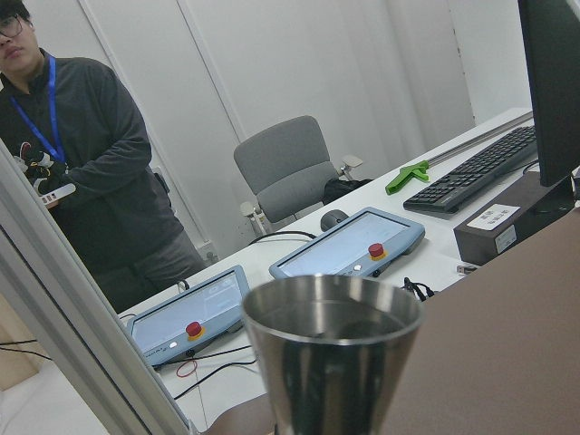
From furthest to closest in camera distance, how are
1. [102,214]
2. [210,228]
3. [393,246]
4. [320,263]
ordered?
[210,228] → [102,214] → [320,263] → [393,246]

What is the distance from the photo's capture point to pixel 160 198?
1.407m

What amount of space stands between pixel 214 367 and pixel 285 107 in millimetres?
1889

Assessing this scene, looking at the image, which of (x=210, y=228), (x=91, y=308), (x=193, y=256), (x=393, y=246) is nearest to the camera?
(x=91, y=308)

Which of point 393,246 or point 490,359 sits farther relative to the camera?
point 393,246

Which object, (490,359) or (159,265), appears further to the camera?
(159,265)

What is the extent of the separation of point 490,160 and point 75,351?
37.61 inches

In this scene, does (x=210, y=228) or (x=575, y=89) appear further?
(x=210, y=228)

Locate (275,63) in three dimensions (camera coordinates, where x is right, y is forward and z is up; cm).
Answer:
(-8.1, 233.3, 86.4)

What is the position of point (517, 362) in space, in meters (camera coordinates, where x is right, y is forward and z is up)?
(0.224, 0.415, -0.140)

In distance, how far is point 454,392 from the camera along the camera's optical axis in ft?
1.353

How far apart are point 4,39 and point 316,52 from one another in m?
1.683

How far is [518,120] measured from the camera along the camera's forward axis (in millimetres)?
1234

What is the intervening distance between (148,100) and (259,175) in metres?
0.711

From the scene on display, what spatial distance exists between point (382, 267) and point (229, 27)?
1.832 m

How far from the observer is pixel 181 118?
2.229 meters

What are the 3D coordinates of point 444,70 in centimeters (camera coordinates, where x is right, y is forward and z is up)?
(73.7, 201.7, 71.8)

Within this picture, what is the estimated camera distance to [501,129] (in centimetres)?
122.6

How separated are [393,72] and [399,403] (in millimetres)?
2057

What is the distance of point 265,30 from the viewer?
2.272 metres

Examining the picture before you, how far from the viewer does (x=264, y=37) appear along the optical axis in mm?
2277

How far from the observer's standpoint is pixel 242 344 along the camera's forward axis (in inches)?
31.14

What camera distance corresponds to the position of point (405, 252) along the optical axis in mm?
848
